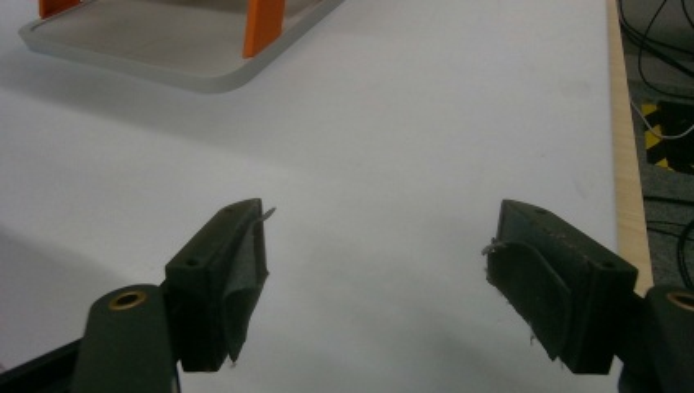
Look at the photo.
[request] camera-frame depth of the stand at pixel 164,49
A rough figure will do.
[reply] 0.27 metres.
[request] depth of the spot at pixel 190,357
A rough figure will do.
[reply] 0.07 metres.
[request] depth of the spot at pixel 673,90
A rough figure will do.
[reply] 1.30 metres.
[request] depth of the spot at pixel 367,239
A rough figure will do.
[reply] 0.16 metres.
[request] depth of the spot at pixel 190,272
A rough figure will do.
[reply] 0.07 metres.
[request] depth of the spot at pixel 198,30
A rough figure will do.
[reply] 0.29 metres.
